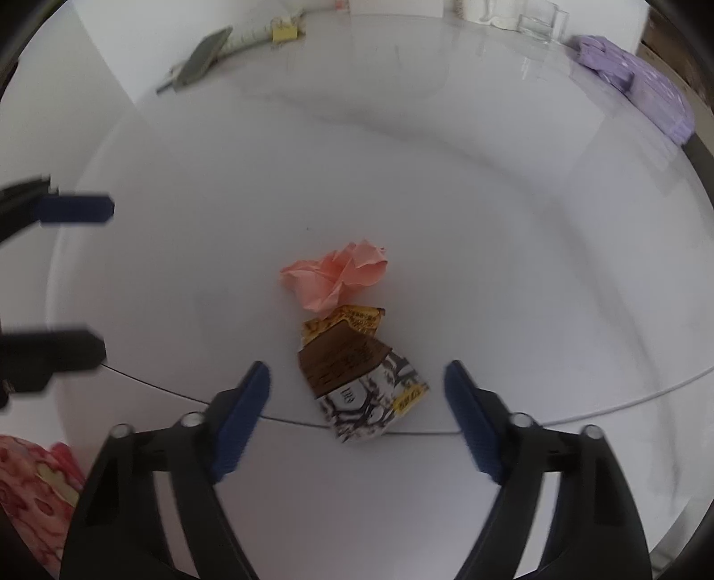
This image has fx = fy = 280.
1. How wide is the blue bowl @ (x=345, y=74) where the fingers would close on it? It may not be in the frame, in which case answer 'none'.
none
2. Can you estimate how long the crumpled pink paper @ (x=338, y=278) is? It may not be in the frame, in which case answer 'none'.
4.9 centimeters
3. Locate the round white marble table and estimate the distance from the camera (centimeters). It may not be in the frame, in which case answer 'none'.
(x=512, y=267), 14.7 centimeters
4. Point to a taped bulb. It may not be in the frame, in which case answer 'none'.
none
